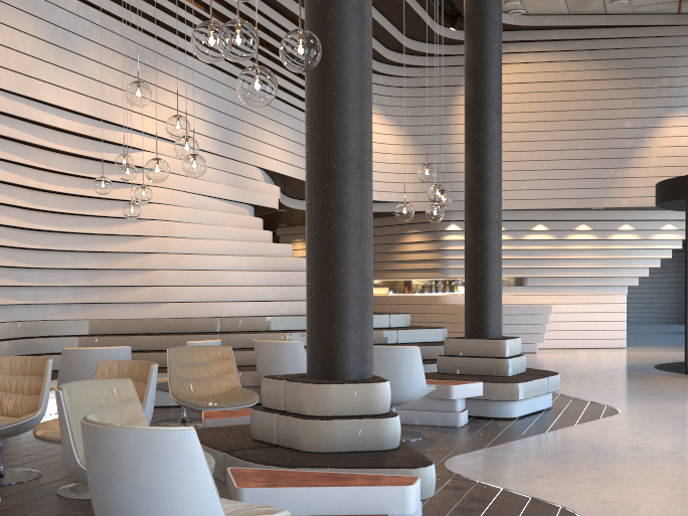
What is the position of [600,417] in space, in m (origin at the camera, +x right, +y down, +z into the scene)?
(2.40, 1.50, 8.33)

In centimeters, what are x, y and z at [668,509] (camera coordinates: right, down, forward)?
(175, 136, 481)

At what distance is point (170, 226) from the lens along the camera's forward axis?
9776 mm

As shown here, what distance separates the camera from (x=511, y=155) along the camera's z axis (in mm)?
16892

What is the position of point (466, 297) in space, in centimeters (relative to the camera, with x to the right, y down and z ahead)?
(124, 41, 909)

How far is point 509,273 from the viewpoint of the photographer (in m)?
17.8

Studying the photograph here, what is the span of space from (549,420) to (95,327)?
4.76 meters

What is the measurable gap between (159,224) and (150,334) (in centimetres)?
120

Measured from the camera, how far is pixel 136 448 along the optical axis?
110 inches

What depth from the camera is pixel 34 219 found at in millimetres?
8363

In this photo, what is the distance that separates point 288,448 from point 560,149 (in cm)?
1319

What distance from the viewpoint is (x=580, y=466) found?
5985 millimetres

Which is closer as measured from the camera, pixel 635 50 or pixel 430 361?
pixel 430 361

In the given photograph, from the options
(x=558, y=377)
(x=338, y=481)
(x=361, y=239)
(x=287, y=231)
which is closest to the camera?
(x=338, y=481)

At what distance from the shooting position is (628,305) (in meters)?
32.7

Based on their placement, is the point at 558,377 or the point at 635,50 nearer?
the point at 558,377

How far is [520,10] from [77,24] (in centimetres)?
984

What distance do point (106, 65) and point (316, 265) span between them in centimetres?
491

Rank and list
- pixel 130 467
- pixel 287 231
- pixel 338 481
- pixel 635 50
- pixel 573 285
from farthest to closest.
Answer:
pixel 287 231 > pixel 573 285 > pixel 635 50 > pixel 338 481 > pixel 130 467

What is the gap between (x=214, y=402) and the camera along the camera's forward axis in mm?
6460

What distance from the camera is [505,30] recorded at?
16.7m

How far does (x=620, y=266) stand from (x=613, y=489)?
13.3 meters
